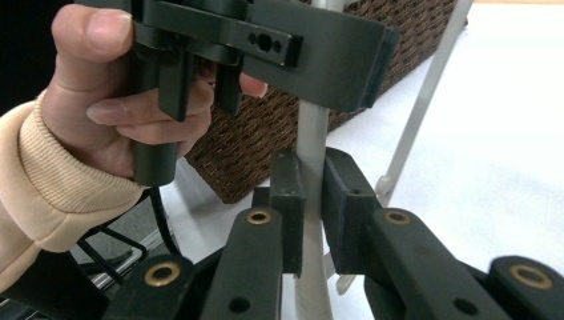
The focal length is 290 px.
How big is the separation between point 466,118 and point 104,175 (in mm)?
304

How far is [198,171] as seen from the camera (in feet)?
0.91

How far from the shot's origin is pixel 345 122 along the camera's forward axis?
33.1 cm

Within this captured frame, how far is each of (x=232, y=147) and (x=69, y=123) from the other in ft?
0.46

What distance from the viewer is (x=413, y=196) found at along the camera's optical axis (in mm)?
239

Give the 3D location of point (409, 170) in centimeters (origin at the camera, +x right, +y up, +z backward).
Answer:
(11.4, -0.9, -25.8)

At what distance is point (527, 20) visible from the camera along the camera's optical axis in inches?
12.86

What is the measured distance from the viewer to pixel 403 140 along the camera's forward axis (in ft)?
0.92

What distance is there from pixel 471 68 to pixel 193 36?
0.32m

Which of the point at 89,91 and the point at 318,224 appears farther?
the point at 89,91

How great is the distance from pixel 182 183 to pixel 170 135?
22.5 cm

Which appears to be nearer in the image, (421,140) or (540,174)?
(540,174)

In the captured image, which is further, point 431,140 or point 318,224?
point 431,140

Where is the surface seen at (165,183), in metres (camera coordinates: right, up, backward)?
(-0.072, -0.015, -0.179)

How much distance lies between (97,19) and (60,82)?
0.05 metres

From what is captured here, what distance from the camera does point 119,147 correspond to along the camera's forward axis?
7.06 inches

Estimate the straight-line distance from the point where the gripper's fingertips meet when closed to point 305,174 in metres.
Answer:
0.02

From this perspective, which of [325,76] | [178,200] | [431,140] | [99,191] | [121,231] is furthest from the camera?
[121,231]

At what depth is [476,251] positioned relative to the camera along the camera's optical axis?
19.5cm

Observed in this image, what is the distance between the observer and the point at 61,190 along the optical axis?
0.18 metres

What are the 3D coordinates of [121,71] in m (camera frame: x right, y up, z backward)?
(-0.084, 0.046, -0.151)

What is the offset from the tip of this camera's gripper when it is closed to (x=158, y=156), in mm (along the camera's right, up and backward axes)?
(-81, 8, -57)

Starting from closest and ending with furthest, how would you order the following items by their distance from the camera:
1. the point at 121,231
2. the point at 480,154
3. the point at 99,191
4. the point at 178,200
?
1. the point at 99,191
2. the point at 480,154
3. the point at 178,200
4. the point at 121,231

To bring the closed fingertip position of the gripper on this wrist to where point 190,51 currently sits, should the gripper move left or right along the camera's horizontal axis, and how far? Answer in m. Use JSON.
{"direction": "left", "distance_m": 0.043}

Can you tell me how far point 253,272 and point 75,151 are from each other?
0.561ft

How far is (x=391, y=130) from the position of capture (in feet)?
0.98

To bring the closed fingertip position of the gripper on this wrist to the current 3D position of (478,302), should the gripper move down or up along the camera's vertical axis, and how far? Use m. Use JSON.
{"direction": "down", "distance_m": 0.017}
